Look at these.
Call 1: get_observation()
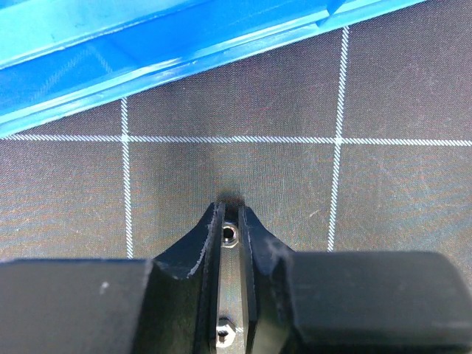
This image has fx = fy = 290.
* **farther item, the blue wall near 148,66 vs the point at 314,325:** the blue wall near 148,66
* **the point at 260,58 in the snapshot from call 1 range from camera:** 0.142m
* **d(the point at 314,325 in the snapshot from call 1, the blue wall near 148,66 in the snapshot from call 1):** 0.118m
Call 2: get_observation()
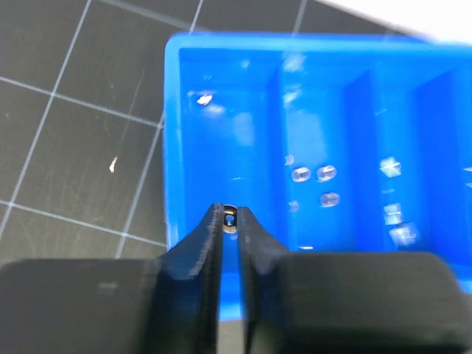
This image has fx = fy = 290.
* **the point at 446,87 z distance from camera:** 0.269m
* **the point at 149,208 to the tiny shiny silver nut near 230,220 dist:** 0.148m
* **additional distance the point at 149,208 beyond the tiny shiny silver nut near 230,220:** 0.125m
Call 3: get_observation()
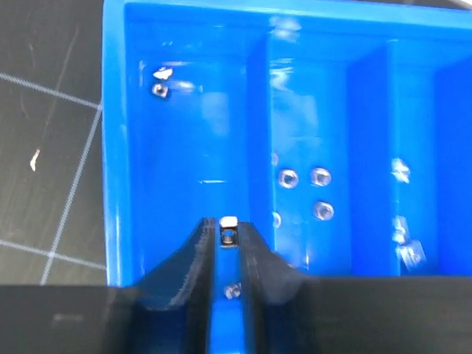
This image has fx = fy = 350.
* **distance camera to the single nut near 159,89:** 0.253m
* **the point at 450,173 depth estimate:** 0.284m
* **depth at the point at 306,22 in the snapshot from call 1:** 0.122m
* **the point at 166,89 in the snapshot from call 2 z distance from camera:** 0.202m
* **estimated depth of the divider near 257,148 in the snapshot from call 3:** 0.244m
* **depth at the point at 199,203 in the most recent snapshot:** 0.260m
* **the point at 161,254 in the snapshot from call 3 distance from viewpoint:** 0.253m
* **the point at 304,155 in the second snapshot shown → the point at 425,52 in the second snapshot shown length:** 0.131m
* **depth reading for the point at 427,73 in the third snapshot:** 0.294m
